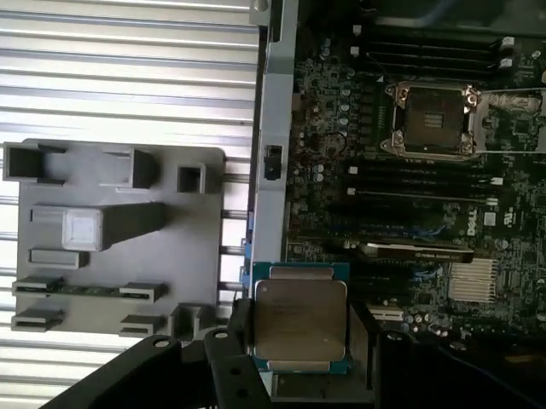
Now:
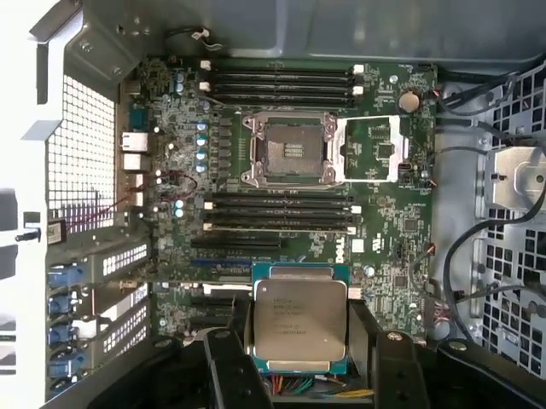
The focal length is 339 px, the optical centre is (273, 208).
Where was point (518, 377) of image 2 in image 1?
on the gripper
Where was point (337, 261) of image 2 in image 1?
[468, 233]
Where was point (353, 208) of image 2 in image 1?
[495, 179]
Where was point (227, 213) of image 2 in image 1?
[364, 180]
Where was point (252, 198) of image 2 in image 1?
[389, 167]
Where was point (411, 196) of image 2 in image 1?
[544, 172]
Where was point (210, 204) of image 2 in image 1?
[353, 169]
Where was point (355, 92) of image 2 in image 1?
[503, 64]
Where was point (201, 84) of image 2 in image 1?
[352, 49]
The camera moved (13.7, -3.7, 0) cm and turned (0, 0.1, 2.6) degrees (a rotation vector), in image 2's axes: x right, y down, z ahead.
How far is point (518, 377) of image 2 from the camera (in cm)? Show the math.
Same point in image 1: it moves with the camera, so can't triangulate
Depth ≈ 8.6 cm
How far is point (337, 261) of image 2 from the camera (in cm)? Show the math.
Same point in image 1: (468, 233)
Lens distortion: small
Without the rotation = (468, 233) rotated by (0, -0.1, -2.6) degrees = (468, 224)
Parallax in x = 468 - 337 = 131 px
Pixels from centre = 468 - 273 = 195 px
Depth = (focal length × move right - pixels from centre × move ahead) / parallax = (339 × 13.7 - 195 × 0) / 131 = (4644.3 - 0) / 131 = 4644.3 / 131 = 35.5 cm
